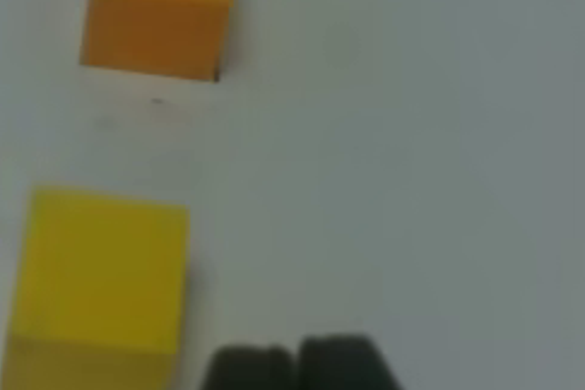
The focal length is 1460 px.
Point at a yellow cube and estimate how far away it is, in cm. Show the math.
Location: (92, 340)
Opposite edges: (15, 290), (182, 314)
Size in the image = √((182 − 15)² + (314 − 290)²) = 169 px
True size ≈ 4.1 cm
Distance from the camera = focal length × true size / size in the image = 1460 × 4.1 / 169 = 35.4 cm
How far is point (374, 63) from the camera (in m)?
0.47
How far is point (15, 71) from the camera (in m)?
0.44
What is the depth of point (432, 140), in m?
0.45
